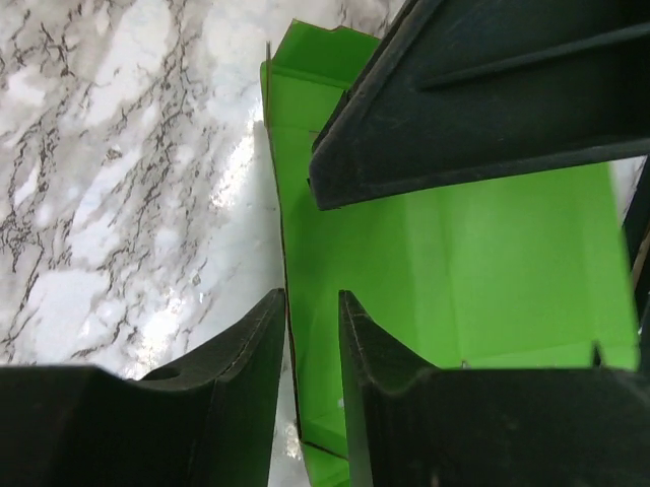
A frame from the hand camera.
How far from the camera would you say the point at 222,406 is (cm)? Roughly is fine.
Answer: It's about 6 cm away.
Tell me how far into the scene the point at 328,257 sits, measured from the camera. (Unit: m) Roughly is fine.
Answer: It's roughly 0.20 m from the lens.
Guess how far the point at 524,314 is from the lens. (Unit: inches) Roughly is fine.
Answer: Somewhere near 9 in.
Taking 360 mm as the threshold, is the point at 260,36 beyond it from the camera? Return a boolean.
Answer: False
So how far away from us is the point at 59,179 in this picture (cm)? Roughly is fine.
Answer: Around 18 cm.
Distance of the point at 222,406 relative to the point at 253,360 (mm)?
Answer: Close to 25 mm.
